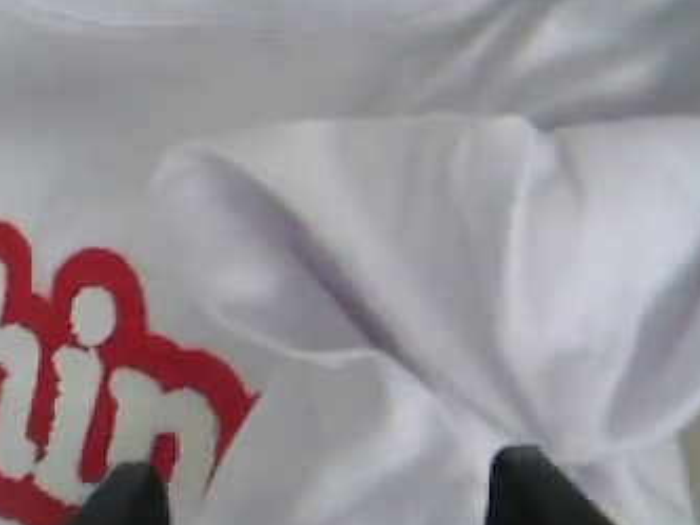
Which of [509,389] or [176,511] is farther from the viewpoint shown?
[176,511]

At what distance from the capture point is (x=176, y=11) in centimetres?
26.4

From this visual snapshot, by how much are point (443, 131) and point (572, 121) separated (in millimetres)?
45

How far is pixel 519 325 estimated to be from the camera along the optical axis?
0.565 feet

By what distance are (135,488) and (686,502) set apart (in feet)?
0.432

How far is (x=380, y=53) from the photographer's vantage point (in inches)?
9.76

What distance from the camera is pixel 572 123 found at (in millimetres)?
221

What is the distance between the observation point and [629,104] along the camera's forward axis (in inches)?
8.53

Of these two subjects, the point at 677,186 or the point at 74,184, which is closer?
the point at 677,186

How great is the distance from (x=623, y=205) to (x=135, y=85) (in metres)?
0.157

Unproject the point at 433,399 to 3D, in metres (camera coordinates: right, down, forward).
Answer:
(0.015, 0.025, 0.194)

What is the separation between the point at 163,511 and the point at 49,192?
0.222 m

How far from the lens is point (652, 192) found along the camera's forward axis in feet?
0.591

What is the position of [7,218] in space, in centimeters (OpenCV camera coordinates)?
(-10.7, -1.4, 32.1)

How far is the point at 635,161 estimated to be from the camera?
182 millimetres

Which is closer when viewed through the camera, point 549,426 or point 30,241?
point 549,426

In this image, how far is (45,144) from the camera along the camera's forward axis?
309 millimetres

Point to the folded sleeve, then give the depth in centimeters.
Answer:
(488, 258), 17.4 centimeters
